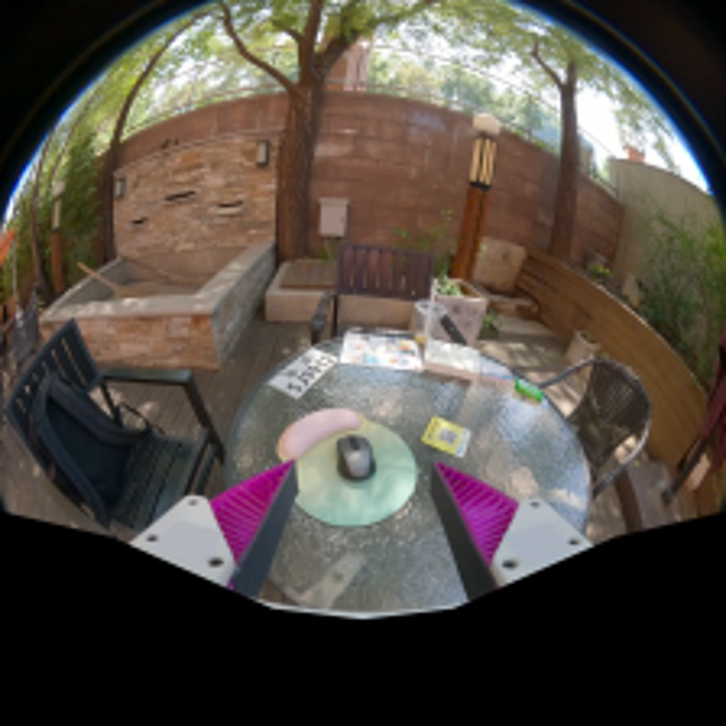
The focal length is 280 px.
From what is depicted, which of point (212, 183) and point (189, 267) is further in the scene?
point (189, 267)

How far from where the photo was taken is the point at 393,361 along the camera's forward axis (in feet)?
2.40

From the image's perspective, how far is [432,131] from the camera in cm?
248.9

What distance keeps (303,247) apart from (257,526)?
3.58 metres

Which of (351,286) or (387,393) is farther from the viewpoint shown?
(351,286)

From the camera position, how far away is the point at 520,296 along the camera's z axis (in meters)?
3.50

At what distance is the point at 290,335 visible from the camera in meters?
2.20

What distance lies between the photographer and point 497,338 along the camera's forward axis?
100.33 inches

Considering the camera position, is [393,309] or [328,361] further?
[393,309]

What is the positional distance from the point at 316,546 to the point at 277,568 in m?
0.07

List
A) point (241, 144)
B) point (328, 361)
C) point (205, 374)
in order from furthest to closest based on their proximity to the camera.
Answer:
1. point (241, 144)
2. point (205, 374)
3. point (328, 361)

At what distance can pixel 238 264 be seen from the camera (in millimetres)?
2235

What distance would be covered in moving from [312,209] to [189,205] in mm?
1590

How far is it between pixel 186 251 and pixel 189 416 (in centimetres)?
263.1

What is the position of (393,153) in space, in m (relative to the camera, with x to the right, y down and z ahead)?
(0.360, -2.469, 2.680)

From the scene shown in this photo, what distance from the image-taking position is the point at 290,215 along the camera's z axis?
2.76m

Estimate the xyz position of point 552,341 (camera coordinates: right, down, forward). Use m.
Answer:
(2.150, -0.228, 2.698)

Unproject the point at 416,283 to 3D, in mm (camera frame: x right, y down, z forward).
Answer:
(266, -393, 1370)

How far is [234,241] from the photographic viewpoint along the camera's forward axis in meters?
2.94

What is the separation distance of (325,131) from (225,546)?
3665 mm

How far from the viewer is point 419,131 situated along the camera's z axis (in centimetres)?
249.3

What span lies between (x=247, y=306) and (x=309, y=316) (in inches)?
21.54

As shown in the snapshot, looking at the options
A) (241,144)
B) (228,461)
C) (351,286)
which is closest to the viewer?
(228,461)
